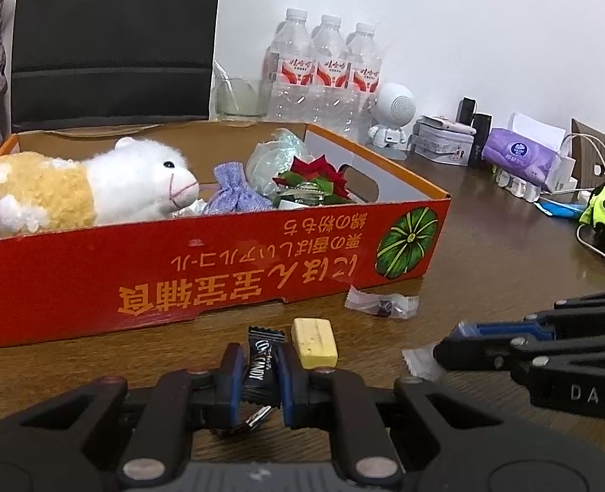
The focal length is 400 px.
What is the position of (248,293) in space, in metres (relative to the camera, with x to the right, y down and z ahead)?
(-0.032, 0.029, 0.235)

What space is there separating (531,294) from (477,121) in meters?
0.54

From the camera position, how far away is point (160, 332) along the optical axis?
0.21 metres

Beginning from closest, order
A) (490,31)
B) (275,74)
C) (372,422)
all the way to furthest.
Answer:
(372,422)
(275,74)
(490,31)

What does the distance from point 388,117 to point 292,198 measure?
1.309 ft

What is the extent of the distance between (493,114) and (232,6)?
0.65m

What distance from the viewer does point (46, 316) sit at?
17.5 centimetres

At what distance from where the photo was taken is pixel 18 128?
0.37 meters

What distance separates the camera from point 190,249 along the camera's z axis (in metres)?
0.20

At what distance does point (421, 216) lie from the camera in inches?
10.89

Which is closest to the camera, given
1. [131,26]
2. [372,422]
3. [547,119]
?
[372,422]

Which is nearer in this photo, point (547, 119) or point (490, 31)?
point (490, 31)

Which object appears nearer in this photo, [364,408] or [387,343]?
[364,408]

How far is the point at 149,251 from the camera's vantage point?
7.34 inches

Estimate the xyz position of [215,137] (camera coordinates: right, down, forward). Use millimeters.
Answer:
(-92, -116, 405)

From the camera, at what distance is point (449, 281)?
322 millimetres

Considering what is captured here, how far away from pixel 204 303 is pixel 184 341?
25mm

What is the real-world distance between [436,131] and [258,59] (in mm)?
359

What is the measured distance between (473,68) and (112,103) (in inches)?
28.73

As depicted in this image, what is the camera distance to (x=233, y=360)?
0.379 feet

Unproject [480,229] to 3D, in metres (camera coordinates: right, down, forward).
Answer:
(0.218, -0.021, 0.451)

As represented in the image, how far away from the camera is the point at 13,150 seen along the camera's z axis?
0.28 metres

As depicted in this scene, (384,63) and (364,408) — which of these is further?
(384,63)
